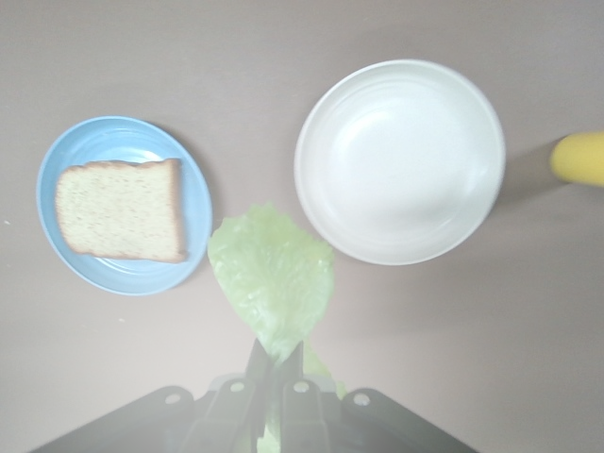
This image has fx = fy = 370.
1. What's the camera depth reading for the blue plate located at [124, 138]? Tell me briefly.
About 387 mm.
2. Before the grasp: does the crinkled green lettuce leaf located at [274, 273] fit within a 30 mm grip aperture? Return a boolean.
False
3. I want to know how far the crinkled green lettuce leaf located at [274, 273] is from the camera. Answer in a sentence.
The crinkled green lettuce leaf located at [274, 273] sits about 152 mm away.
